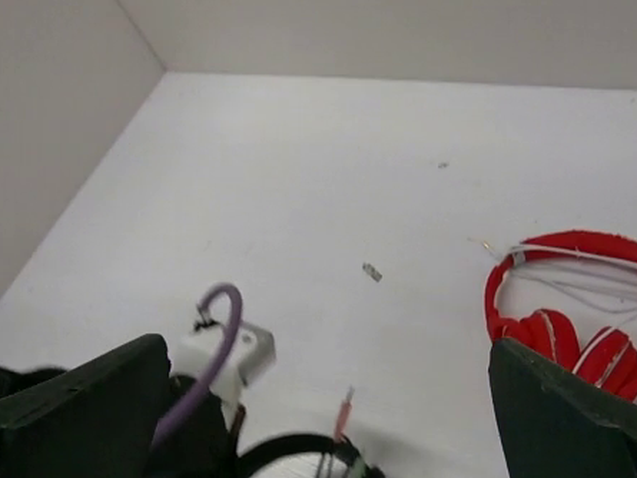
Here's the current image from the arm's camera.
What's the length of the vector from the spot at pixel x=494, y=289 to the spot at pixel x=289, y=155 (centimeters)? 37.2
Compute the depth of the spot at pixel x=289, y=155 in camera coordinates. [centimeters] 80.0
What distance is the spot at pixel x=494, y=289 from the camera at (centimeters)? 54.4
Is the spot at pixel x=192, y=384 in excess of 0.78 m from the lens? no
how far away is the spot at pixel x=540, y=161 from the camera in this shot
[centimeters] 64.6
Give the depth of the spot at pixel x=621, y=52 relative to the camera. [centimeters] 62.7
